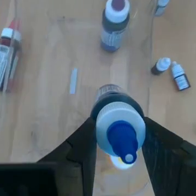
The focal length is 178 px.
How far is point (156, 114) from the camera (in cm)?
28.6
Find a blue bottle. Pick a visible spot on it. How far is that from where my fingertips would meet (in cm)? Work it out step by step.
Where the fingertips would meet: pixel (117, 128), depth ≈ 10.9 cm
Blue bottle: pixel (117, 128), depth ≈ 8.7 cm
Ahead = object depth - fingertip depth = 8.7 - 10.9 = -2.2 cm
Right of the fingertips ≈ -0.2 cm
Down from the fingertips ≈ -0.4 cm
Distance = √(ahead² + right² + down²) = √((-2.2)² + (-0.2)² + (-0.4)²) = 2.2 cm
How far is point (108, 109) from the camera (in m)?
0.094
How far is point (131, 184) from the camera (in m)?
0.270
